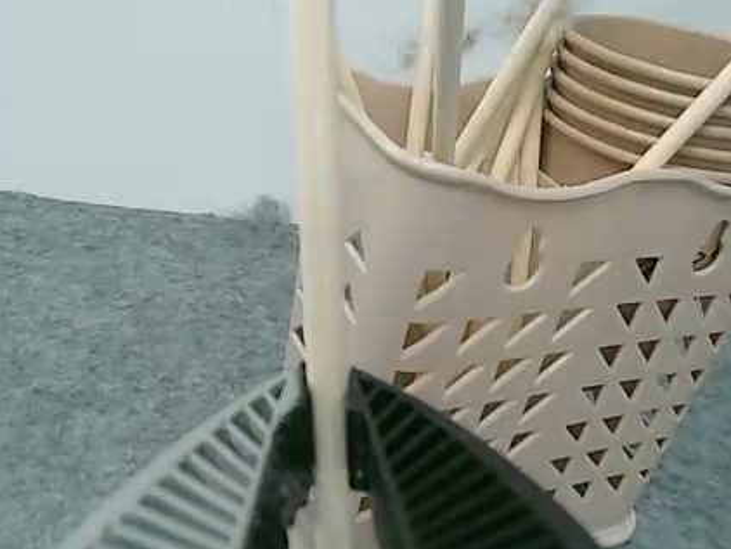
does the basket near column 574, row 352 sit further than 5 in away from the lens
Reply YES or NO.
YES
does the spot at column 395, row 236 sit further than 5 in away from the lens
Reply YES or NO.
YES
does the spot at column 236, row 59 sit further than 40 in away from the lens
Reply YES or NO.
NO
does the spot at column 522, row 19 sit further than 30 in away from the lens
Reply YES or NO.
NO
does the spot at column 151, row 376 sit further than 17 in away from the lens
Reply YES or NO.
NO
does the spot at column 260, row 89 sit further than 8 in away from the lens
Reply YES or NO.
YES
